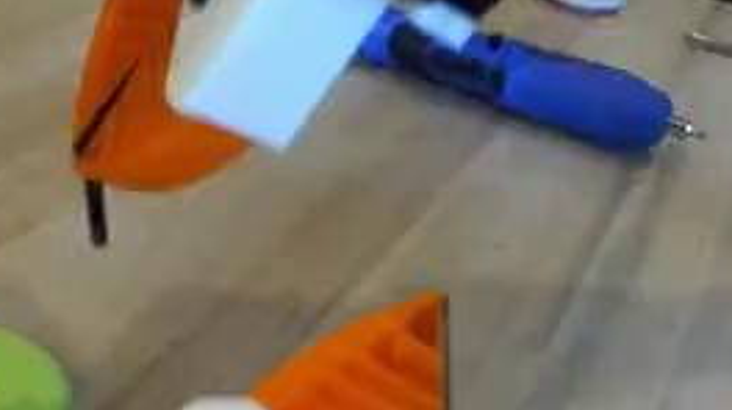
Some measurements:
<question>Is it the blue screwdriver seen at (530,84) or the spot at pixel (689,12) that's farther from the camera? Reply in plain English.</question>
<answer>Checking the blue screwdriver seen at (530,84) against the spot at pixel (689,12), the farther from the camera turns out to be the spot at pixel (689,12).</answer>
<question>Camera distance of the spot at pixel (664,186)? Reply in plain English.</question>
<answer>The camera's distance to the spot at pixel (664,186) comes out to 59.3 cm.</answer>
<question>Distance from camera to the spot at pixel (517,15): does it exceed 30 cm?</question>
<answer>Yes.</answer>
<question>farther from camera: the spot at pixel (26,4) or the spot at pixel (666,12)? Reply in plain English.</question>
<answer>Of the spot at pixel (26,4) and the spot at pixel (666,12), the more remote from the camera is the spot at pixel (666,12).</answer>
